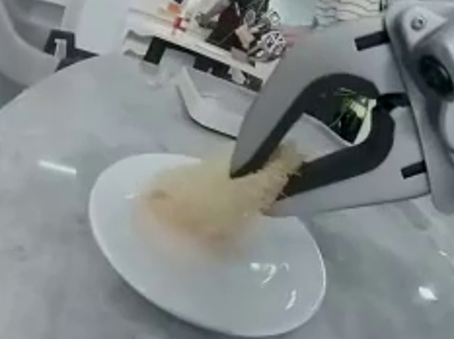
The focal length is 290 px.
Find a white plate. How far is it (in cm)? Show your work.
Location: (260, 291)
Edge pixels: (96, 185), (313, 312)
Size in pixels = √((313 - 96)² + (312 - 185)²) = 251 px
Actual size ≈ 14.5 cm
Depth = focal length · actual size / size in pixels = 290 · 14.5 / 251 = 16.8 cm
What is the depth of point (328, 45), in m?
0.121
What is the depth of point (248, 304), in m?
0.149
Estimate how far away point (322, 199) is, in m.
0.152
